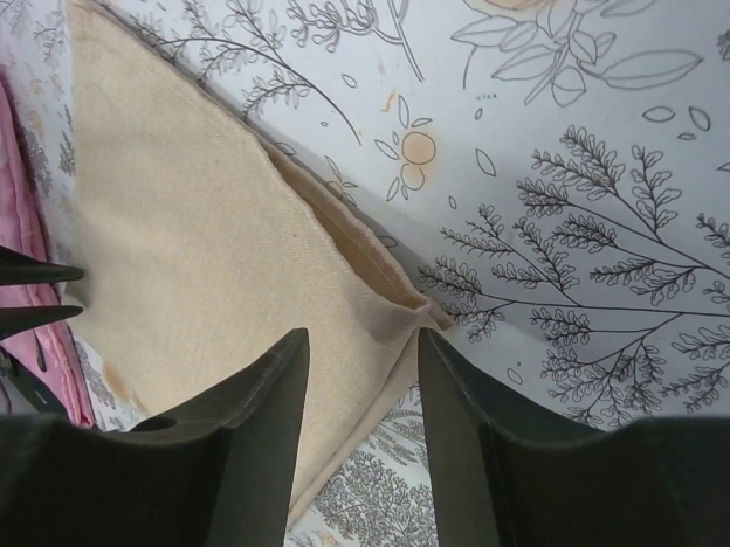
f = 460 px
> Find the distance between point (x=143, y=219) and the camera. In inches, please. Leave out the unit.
10.9
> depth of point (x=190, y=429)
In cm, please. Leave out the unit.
6.9
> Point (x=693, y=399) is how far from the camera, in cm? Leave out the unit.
13.3
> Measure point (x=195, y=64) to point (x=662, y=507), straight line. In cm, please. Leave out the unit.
22.6
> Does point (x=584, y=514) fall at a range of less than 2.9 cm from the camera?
Nope
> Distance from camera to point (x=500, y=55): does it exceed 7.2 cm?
Yep
